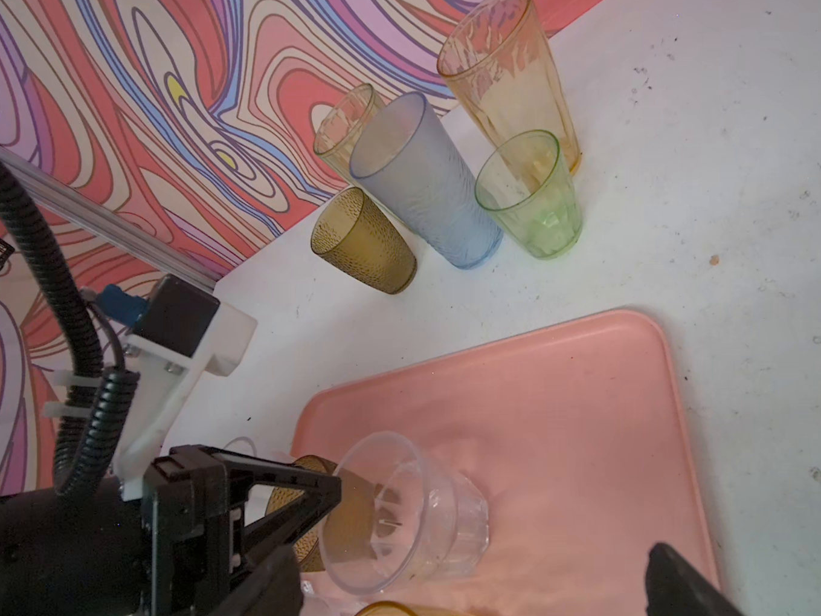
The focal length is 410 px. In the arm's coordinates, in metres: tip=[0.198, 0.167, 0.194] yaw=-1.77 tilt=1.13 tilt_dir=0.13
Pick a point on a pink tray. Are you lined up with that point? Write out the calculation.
Pink tray: pixel (551, 410)
Spot straight below the gripper: (649, 588)
Gap right in the image ≈ -0.043 m
Gap up in the image ≈ 0.107 m
Image right, in the arm's axes = (cos(yaw), sin(yaw)) = (cos(-1.77), sin(-1.77)) = (-0.198, -0.980)
Image up, in the arm's axes = (-sin(yaw), cos(yaw)) = (0.980, -0.198)
Move = gap right × image right + gap up × image up = -0.043 × (-0.198, -0.980) + 0.107 × (0.980, -0.198) = (0.113, 0.021) m
Goal = tip + move = (0.198, 0.167) + (0.113, 0.021) = (0.311, 0.188) m
Distance to move = √(0.113² + 0.021²) = 0.115 m
Lined up (within 0.02 m)? 0.115 ≥ 0.02, so no
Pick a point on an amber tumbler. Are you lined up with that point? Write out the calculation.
Amber tumbler: pixel (358, 242)
Spot straight below the gripper: (649, 588)
Gap right in the image ≈ -0.184 m
Gap up in the image ≈ 0.273 m
Image right, in the arm's axes = (cos(yaw), sin(yaw)) = (cos(-1.77), sin(-1.77)) = (-0.198, -0.980)
Image up, in the arm's axes = (-sin(yaw), cos(yaw)) = (0.980, -0.198)
Move = gap right × image right + gap up × image up = -0.184 × (-0.198, -0.980) + 0.273 × (0.980, -0.198) = (0.304, 0.126) m
Goal = tip + move = (0.198, 0.167) + (0.304, 0.126) = (0.502, 0.293) m
Distance to move = √(0.304² + 0.126²) = 0.329 m
Lined up (within 0.02 m)? 0.329 ≥ 0.02, so no
